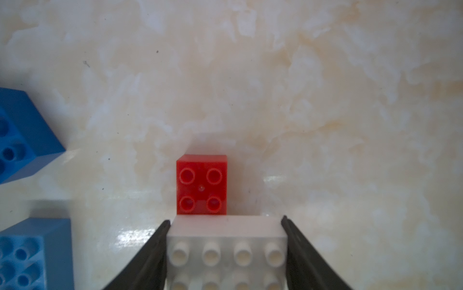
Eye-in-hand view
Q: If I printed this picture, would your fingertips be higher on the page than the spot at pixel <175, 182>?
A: No
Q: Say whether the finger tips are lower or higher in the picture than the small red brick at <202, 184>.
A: Lower
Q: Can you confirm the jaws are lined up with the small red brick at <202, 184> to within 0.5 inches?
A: No
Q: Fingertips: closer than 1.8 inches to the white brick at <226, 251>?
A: Yes
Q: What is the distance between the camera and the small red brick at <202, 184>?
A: 3.6 inches
